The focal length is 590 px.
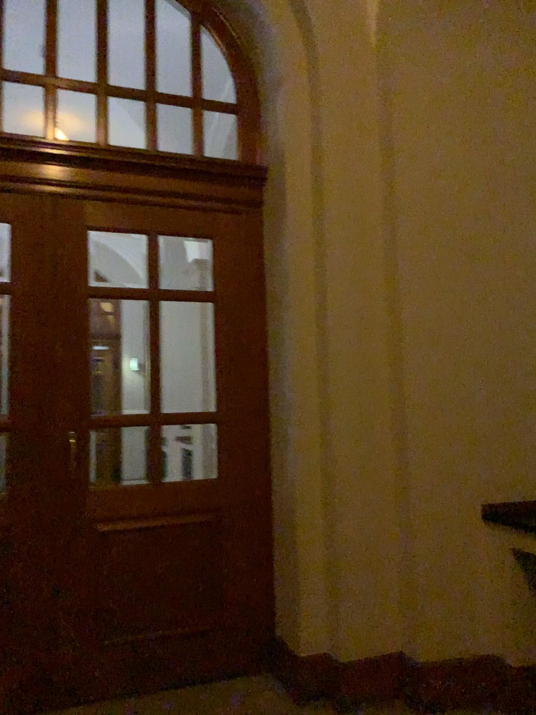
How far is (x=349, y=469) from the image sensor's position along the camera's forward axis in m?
3.04

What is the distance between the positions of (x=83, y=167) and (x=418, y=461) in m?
2.33

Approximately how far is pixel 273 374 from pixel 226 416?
14.2 inches

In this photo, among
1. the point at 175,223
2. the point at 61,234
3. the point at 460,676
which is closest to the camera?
the point at 460,676

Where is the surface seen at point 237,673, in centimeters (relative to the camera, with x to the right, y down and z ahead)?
(-16, 175, 322)

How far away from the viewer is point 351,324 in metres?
3.11

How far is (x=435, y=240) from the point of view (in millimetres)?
3133

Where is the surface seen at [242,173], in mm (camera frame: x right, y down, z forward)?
(-139, -1024, 3447)

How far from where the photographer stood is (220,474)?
11.0 feet

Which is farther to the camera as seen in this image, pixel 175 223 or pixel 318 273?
pixel 175 223

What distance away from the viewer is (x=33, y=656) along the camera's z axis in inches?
115

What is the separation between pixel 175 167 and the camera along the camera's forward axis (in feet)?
10.9

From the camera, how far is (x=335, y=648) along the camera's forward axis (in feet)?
9.77

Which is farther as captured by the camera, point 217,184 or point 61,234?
point 217,184

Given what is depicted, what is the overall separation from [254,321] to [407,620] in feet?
5.76

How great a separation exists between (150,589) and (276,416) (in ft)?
3.73

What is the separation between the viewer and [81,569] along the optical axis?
120 inches

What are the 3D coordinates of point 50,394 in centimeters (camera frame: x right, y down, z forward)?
(-111, 23, 306)

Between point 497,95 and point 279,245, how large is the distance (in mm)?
1460

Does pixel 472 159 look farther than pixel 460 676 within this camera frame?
Yes

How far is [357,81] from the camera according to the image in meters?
3.26

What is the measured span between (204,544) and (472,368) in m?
1.73

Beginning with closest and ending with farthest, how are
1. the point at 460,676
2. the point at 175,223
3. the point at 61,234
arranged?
the point at 460,676
the point at 61,234
the point at 175,223
